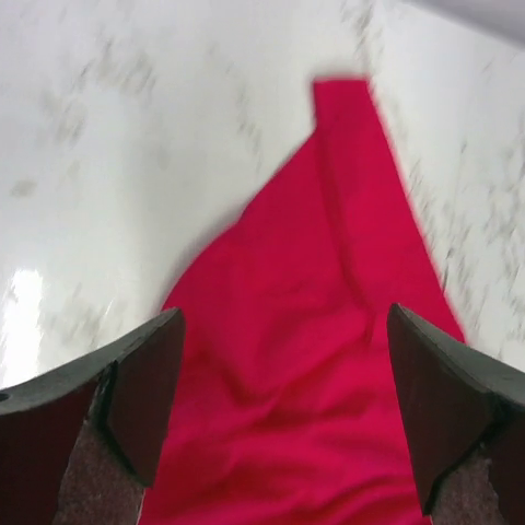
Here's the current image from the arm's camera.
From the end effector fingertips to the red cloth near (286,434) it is sixteen centimetres.
